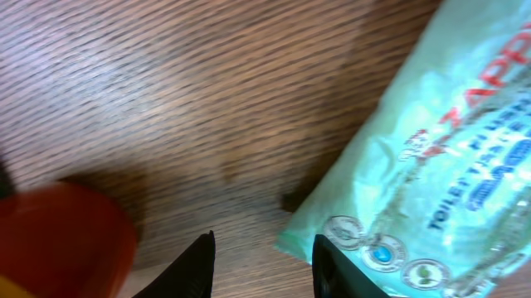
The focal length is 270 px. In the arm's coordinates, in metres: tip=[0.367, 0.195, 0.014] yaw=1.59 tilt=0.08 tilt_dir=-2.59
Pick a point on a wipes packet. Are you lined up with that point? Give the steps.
Wipes packet: at (417, 204)
Spot straight below the gripper: (265, 208)
Offset right in the image ≈ 0.045 m
Offset up in the image ≈ 0.023 m
Image right, in the arm's axes = (cos(yaw), sin(yaw)) = (cos(1.59), sin(1.59)) = (-0.019, 1.000)
Image up, in the arm's axes = (-sin(yaw), cos(yaw)) = (-1.000, -0.019)
Move = offset right · image right + offset up · image up = 0.045 · (-0.019, 1.000) + 0.023 · (-1.000, -0.019) = (-0.024, 0.045) m
Target = tip + move = (0.367, 0.195) + (-0.024, 0.045) = (0.343, 0.240) m
Length of the move = √((-0.024)² + 0.045²) = 0.051 m
Lined up (within 0.02 m)? 0.051 ≥ 0.02, so no
